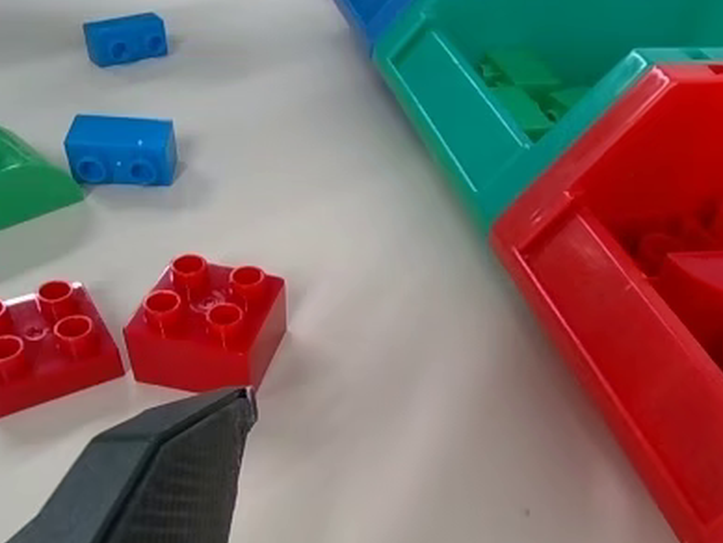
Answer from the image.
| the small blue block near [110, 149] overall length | 3.5 cm |
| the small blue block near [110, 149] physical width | 2.3 cm |
